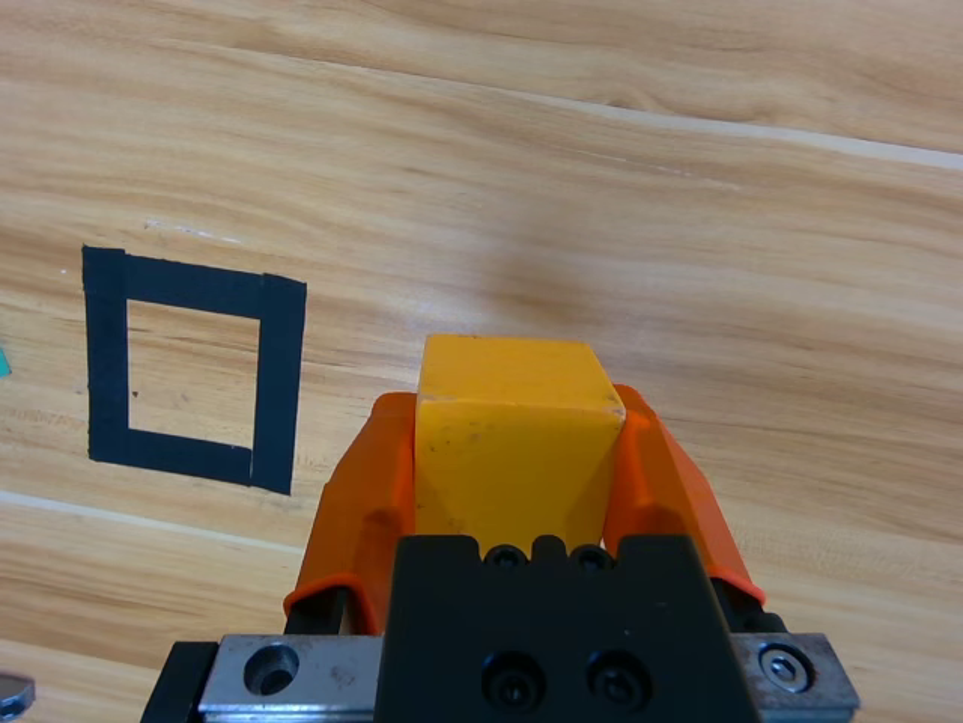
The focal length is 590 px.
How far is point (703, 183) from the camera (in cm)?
22.9
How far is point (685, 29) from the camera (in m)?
0.215
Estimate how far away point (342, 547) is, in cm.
9.5
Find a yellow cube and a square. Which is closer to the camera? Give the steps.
Yellow cube: pixel (519, 417), depth ≈ 12.2 cm
Square: pixel (118, 277), depth ≈ 26.0 cm
Comparison: 12.2 < 26.0
Closer: yellow cube
